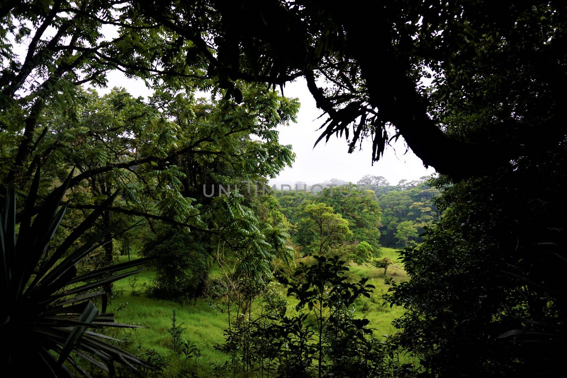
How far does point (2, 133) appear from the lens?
2.91m

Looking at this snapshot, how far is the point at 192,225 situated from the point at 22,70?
9.63 feet

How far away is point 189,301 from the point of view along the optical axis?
10492mm

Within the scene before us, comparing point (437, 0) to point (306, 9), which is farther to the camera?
point (306, 9)

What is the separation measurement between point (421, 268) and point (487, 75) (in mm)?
2412

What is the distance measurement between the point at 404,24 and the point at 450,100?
194 centimetres

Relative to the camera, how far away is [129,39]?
11.3ft

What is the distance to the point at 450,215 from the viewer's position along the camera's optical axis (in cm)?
388

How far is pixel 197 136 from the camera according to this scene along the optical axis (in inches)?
194

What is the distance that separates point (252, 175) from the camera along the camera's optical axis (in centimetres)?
512

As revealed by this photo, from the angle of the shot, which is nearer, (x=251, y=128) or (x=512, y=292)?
(x=512, y=292)

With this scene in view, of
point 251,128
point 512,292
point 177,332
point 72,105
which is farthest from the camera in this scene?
point 177,332

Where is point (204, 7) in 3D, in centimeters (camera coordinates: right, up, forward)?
(-66, 153, 192)

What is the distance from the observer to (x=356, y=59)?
1341 mm

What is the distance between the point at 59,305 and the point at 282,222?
13256mm

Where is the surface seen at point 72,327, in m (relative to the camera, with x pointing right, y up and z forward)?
(-1.19, -0.78, 1.29)

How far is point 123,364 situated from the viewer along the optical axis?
135 centimetres

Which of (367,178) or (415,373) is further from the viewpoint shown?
(367,178)

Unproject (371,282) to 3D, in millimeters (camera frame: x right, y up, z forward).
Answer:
(7054, -7492, 18219)

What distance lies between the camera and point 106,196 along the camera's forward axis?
5156 mm

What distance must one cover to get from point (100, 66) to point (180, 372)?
5765 mm

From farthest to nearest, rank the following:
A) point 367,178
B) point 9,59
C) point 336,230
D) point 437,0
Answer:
point 367,178 → point 336,230 → point 9,59 → point 437,0

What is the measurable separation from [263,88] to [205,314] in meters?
9.18
